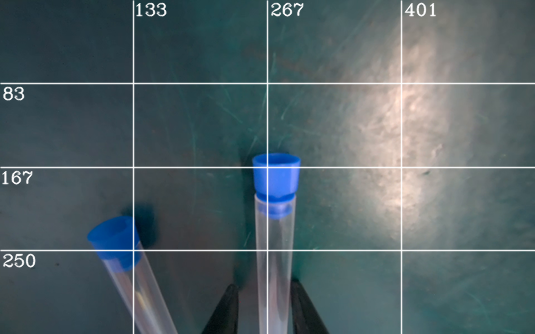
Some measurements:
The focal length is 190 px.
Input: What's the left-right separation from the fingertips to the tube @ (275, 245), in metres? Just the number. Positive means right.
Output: +0.004
